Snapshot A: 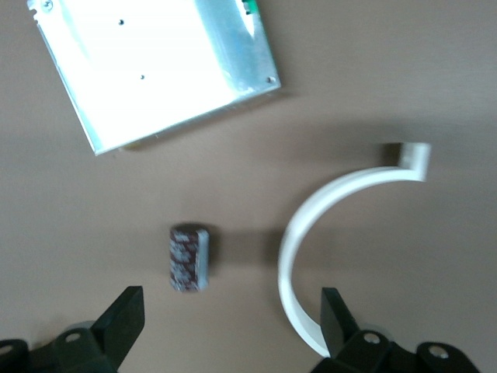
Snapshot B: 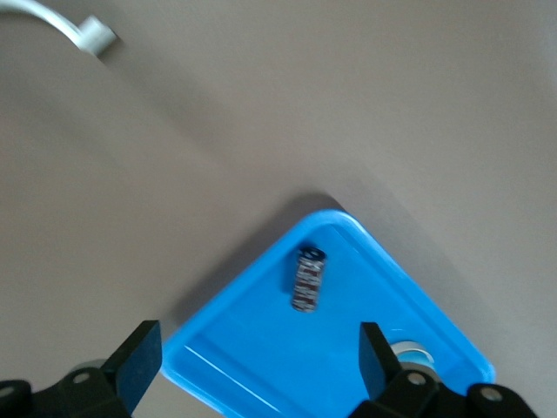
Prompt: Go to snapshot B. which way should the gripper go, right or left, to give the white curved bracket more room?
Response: right

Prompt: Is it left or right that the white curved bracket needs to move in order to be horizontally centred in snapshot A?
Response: left

